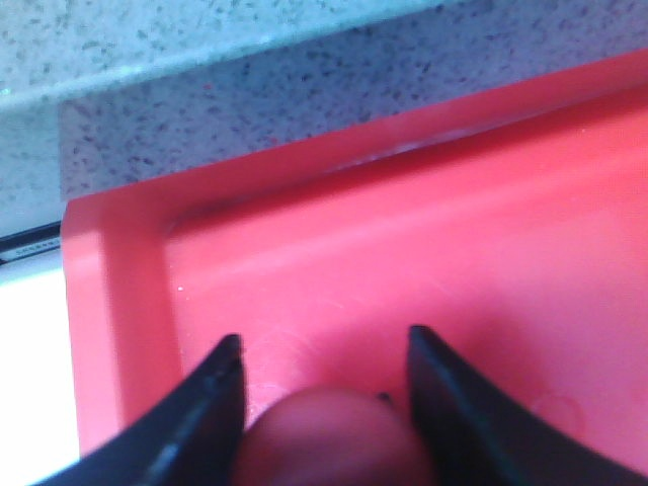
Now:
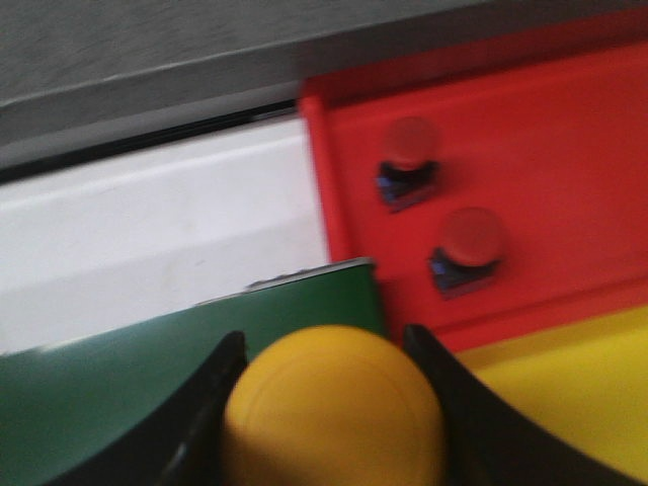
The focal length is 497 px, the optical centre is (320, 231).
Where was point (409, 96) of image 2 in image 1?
[359, 198]
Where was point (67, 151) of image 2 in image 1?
out of view
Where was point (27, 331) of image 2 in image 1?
out of view
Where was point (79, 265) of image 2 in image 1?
out of view
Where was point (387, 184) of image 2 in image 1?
out of view
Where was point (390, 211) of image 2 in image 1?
out of view
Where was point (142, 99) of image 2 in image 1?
out of view
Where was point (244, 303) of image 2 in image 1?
out of view
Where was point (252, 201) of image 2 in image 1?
out of view
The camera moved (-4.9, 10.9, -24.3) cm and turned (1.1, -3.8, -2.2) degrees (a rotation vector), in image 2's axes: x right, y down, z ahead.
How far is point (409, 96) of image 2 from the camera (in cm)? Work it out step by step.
Match in image 1: (359, 198)
Lens distortion: small
Corrected for the turn = (359, 198) rotated by (-1.1, 3.8, 2.2) degrees = (393, 210)
Shift in y = 210 - 96 = 114 px
Pixels from centre = 210 - 231 = -21 px
Depth = (focal length × move down - pixels from centre × move ahead) / shift = (497 × 10.9 - (-21) × (-24.3)) / 114 = (5417.3 - 510.3) / 114 = 4907 / 114 = 43.0 cm
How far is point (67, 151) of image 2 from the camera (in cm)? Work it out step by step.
Match in image 1: out of view, so can't triangulate
Depth by eye ≈ 43.8 cm
